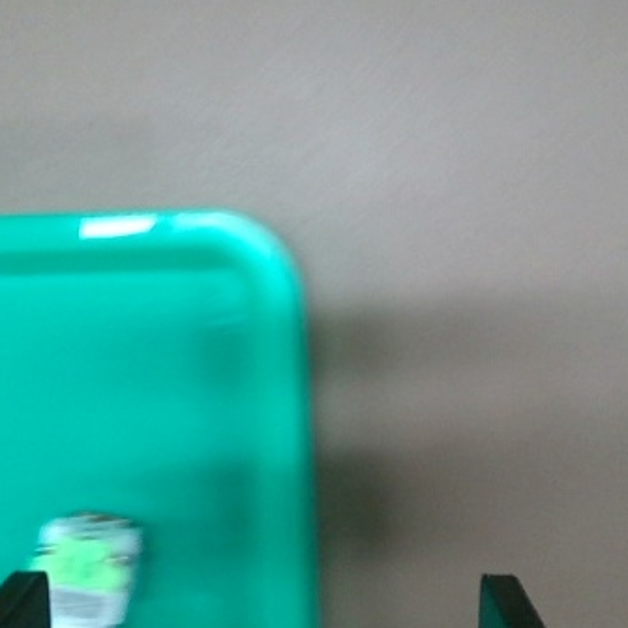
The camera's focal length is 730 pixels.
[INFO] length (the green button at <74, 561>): 3.5cm.
